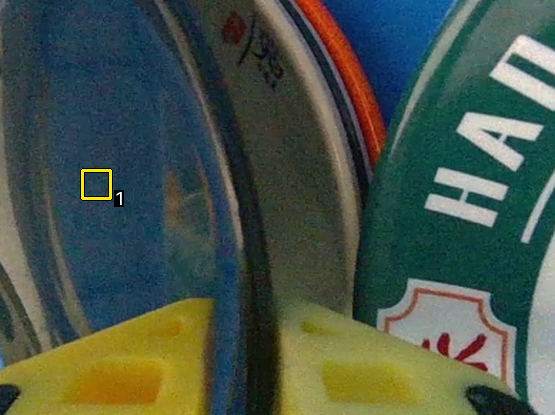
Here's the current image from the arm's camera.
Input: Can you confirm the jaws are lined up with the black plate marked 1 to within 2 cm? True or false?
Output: false
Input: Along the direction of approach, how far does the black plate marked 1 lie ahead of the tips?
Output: Estimated 5.7 cm.
